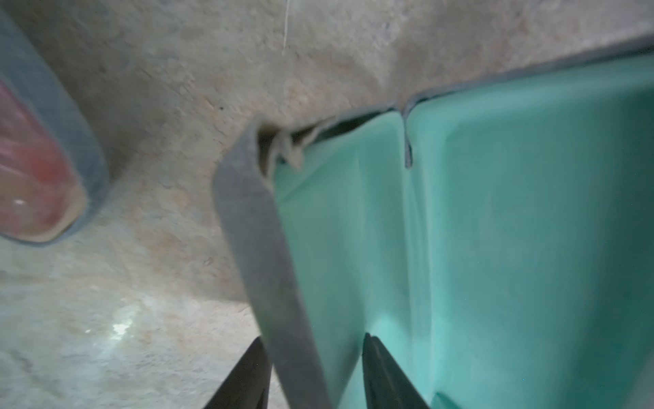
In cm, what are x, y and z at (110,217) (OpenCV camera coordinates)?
(-8.2, 0.2, 8.9)

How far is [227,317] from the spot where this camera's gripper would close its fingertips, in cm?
4.6

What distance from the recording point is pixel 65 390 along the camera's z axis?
119mm

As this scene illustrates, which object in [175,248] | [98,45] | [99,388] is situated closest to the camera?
[98,45]

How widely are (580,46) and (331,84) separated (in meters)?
0.088

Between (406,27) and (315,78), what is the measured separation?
1.30 inches

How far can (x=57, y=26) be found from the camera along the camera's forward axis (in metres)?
0.069

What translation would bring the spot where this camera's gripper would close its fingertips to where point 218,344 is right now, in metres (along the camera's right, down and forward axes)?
(-0.051, 0.011, 0.019)

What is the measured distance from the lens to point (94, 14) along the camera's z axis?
69mm

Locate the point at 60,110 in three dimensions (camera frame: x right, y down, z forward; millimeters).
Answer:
(-63, -24, 56)

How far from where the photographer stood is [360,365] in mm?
81

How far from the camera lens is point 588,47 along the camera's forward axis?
80 mm

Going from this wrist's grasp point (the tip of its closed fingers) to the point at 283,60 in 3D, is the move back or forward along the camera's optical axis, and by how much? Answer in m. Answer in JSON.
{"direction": "back", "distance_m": 0.020}

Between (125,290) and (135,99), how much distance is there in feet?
0.248

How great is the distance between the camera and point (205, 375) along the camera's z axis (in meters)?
0.121

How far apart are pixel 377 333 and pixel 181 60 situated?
4.52 inches

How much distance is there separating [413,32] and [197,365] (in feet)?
0.545

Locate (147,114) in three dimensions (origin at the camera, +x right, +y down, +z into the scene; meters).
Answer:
(-0.059, -0.032, 0.078)

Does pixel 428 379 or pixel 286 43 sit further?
pixel 428 379

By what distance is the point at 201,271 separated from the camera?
0.100 metres

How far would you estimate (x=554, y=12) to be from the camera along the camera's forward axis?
75mm

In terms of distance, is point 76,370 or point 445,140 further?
point 76,370

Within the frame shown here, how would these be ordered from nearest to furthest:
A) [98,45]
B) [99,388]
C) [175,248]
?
[98,45] → [175,248] → [99,388]

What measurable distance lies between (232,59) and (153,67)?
0.025m

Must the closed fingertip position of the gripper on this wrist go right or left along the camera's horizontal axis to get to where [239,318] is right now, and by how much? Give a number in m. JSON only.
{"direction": "left", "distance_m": 0.038}

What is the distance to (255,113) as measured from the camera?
0.263 ft
